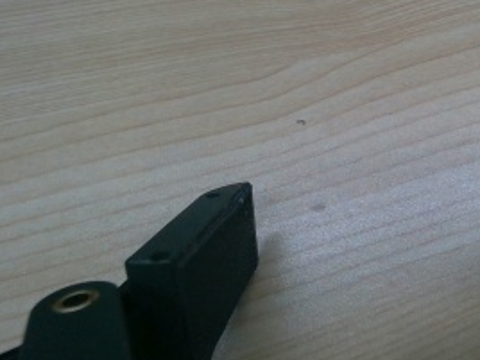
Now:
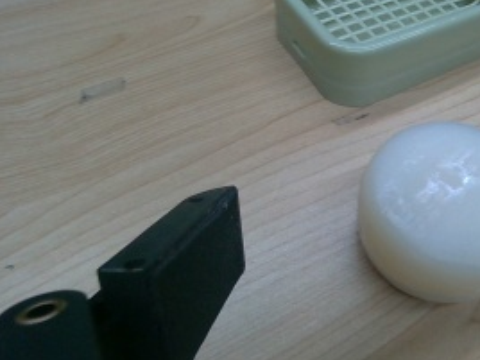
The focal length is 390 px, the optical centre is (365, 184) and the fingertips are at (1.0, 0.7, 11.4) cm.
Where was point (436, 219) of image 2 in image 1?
out of view
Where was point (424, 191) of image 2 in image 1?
out of view
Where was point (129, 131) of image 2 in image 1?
[408, 0]
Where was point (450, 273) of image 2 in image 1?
out of view
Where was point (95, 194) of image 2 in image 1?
[381, 60]
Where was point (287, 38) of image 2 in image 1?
out of view
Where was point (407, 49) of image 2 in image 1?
out of view
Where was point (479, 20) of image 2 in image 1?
out of view
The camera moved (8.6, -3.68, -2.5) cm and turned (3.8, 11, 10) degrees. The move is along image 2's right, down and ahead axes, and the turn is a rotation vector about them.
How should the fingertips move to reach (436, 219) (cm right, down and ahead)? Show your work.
Same point in image 1: out of view, so can't triangulate
Estimated depth ~ 12.7 cm
Right of the camera = (x - centre x) * depth / focal length = (436 - 365) * 12.7 / 390 = 2.3 cm
Down from the camera = (y - centre y) * depth / focal length = (219 - 184) * 12.7 / 390 = 1.1 cm
Offset = (right, down, depth) - fingertips = (2.3, 1.1, 12.7) - (1.0, 0.7, 11.4) = (1.3, 0.4, 1.3) cm
Between the fingers? maybe
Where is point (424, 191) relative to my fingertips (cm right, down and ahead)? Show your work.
Same point in image 1: out of view, so can't triangulate
Estimated depth ~ 13.1 cm
Right of the camera = (x - centre x) * depth / focal length = (424 - 365) * 13.1 / 390 = 2.0 cm
Down from the camera = (y - centre y) * depth / focal length = (191 - 184) * 13.1 / 390 = 0.2 cm
Offset = (right, down, depth) - fingertips = (2.0, 0.2, 13.1) - (1.0, 0.7, 11.4) = (1.0, -0.5, 1.7) cm
Between the fingers? no
